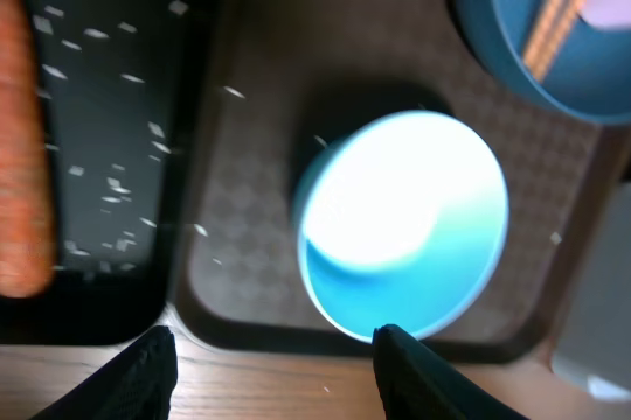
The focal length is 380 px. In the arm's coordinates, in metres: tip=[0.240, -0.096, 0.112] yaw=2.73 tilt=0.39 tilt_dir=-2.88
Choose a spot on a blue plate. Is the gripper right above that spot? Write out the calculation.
Blue plate: at (589, 88)
Going straight down, the gripper lands at: (202, 226)
Offset right in the picture ≈ 0.239 m
Offset up in the picture ≈ 0.080 m
Picture right, in the arm's axes = (cos(yaw), sin(yaw)) = (cos(2.73), sin(2.73)) = (-0.916, 0.400)
Picture up, in the arm's axes = (-sin(yaw), cos(yaw)) = (-0.400, -0.916)
Move = offset right * picture right + offset up * picture up = 0.239 * (-0.916, 0.400) + 0.080 * (-0.400, -0.916) = (-0.251, 0.022) m
Goal = tip + move = (0.240, -0.096) + (-0.251, 0.022) = (-0.011, -0.074) m
Length of the move = sqrt((-0.251)^2 + 0.022^2) = 0.252 m
Lined up (within 0.02 m)? 0.252 >= 0.02, so no
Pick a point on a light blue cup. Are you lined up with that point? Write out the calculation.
Light blue cup: at (400, 211)
Going straight down, the gripper lands at: (202, 226)
Offset right in the picture ≈ 0.121 m
Offset up in the picture ≈ 0.003 m
Picture right, in the arm's axes = (cos(yaw), sin(yaw)) = (cos(2.73), sin(2.73)) = (-0.916, 0.400)
Picture up, in the arm's axes = (-sin(yaw), cos(yaw)) = (-0.400, -0.916)
Move = offset right * picture right + offset up * picture up = 0.121 * (-0.916, 0.400) + 0.003 * (-0.400, -0.916) = (-0.112, 0.046) m
Goal = tip + move = (0.240, -0.096) + (-0.112, 0.046) = (0.128, -0.050) m
Length of the move = sqrt((-0.112)^2 + 0.046^2) = 0.121 m
Lined up (within 0.02 m)? 0.121 >= 0.02, so no
